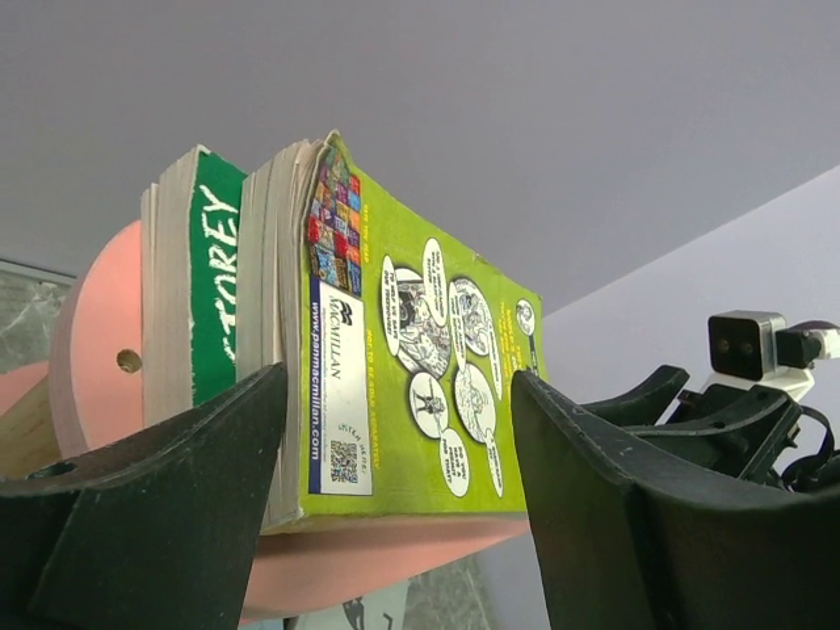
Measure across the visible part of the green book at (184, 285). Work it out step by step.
Physical span ≈ 3.4 cm
Edge pixels: (143, 284), (235, 288)
Span in pixels = √((235 − 143)² + (288 − 284)²) = 92 px
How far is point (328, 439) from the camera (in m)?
0.153
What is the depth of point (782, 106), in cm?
62.0
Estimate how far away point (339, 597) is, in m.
0.194
